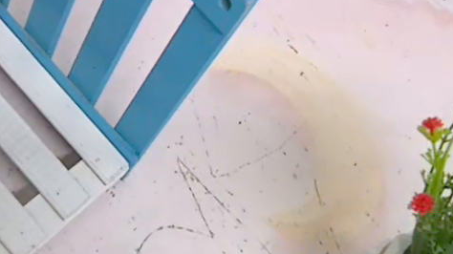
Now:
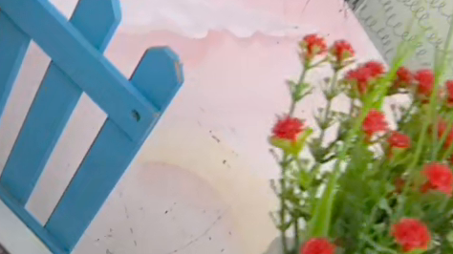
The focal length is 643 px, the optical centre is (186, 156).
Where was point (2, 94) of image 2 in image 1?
out of view
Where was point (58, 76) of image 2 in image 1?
out of view
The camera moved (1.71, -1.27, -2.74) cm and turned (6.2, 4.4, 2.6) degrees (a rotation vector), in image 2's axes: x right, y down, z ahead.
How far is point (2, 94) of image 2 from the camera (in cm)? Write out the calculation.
In image 1: out of view, so can't triangulate
Depth by eye: about 34.4 cm
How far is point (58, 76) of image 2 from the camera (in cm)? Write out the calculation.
In image 1: out of view, so can't triangulate
Depth by eye: about 31.5 cm
